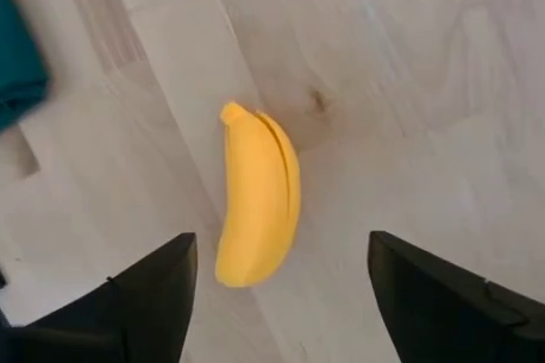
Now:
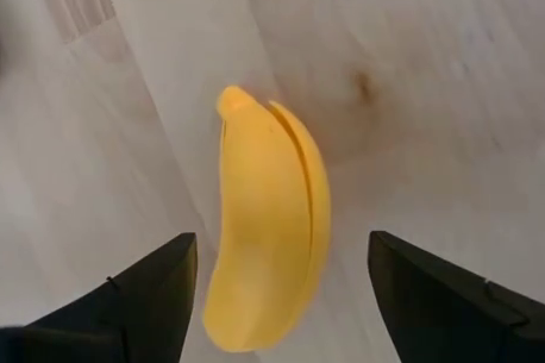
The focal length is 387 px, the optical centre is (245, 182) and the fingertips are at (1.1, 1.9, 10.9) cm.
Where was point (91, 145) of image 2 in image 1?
[125, 149]
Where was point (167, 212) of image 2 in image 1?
[184, 197]
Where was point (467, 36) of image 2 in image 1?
[379, 66]
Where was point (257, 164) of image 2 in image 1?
[251, 157]
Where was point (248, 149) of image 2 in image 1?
[245, 143]
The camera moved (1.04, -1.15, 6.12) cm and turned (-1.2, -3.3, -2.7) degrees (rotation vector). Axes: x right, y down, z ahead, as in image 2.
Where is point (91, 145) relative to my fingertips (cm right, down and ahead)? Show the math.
Same point in image 1: (125, 149)
Lens distortion: small
Corrected for the turn = (125, 149) rotated by (1.2, 3.3, 2.7) degrees = (151, 136)
Disparity in x = 151 - 91 = 60 px
Pixels from centre = 151 - 245 = -94 px
Depth = (focal length * move right - pixels from centre * move ahead) / disparity = (387 * 1.04 - (-94) * 6.12) / 60 = (402.48 - (-575.28)) / 60 = 977.76 / 60 = 16.3 cm
Right of the camera = (x - centre x) * depth / focal length = (91 - 245) * 16.3 / 387 = -6.5 cm
Down from the camera = (y - centre y) * depth / focal length = (145 - 182) * 16.3 / 387 = -1.6 cm
From the fingertips = (right, down, depth) - fingertips = (-6.5, -1.6, 16.3) - (1.1, 1.9, 10.9) = (-7.6, -3.5, 5.4) cm
Between the fingers? no
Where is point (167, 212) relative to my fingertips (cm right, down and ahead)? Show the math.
Same point in image 1: (184, 197)
Lens distortion: small
Corrected for the turn = (184, 197) rotated by (1.2, 3.3, 2.7) degrees = (206, 186)
Disparity in x = 206 - 167 = 39 px
Pixels from centre = 206 - 245 = -39 px
Depth = (focal length * move right - pixels from centre * move ahead) / disparity = (387 * 1.04 - (-39) * 6.12) / 39 = (402.48 - (-238.68)) / 39 = 641.16 / 39 = 16.4 cm
Right of the camera = (x - centre x) * depth / focal length = (167 - 245) * 16.4 / 387 = -3.3 cm
Down from the camera = (y - centre y) * depth / focal length = (212 - 182) * 16.4 / 387 = 1.3 cm
From the fingertips = (right, down, depth) - fingertips = (-3.3, 1.3, 16.4) - (1.1, 1.9, 10.9) = (-4.4, -0.6, 5.5) cm
Between the fingers? no
